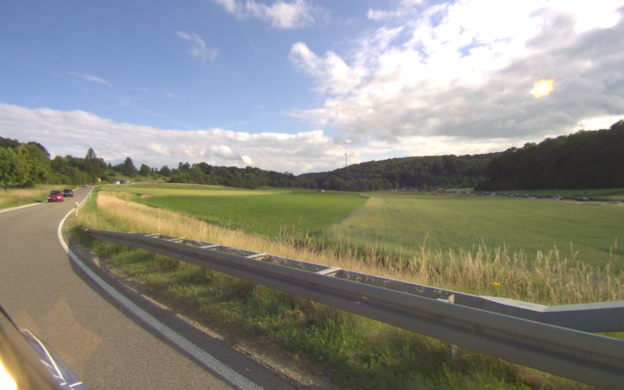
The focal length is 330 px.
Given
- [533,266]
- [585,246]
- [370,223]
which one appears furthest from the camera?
[370,223]

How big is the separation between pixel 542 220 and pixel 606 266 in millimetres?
47912

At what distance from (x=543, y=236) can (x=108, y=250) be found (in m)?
44.8

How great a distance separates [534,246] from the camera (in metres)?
30.2

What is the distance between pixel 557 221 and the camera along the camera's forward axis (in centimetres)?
5894

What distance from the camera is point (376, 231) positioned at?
104ft

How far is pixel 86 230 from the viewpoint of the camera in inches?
498

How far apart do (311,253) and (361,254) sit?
3946mm

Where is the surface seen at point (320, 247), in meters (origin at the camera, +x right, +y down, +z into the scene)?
(0.59, 3.62, 23.22)

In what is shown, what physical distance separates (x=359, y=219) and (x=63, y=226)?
31131 mm

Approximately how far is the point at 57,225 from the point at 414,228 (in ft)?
109

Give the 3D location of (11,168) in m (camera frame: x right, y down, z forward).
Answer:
(-65.97, -5.60, 70.85)

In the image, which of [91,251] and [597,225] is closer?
[91,251]

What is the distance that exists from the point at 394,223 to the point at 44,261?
3781cm

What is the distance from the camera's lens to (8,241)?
11.9 m

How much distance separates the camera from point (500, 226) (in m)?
47.7

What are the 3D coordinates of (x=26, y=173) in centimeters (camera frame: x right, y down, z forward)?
(-6473, -479, 7312)

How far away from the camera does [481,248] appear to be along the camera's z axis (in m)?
26.7

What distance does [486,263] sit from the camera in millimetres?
21008

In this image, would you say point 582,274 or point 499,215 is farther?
point 499,215

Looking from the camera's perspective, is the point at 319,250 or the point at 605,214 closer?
the point at 319,250

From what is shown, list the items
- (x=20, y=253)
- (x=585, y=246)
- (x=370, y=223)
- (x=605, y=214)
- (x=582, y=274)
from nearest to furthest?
(x=20, y=253)
(x=582, y=274)
(x=585, y=246)
(x=370, y=223)
(x=605, y=214)

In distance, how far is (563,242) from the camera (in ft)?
112
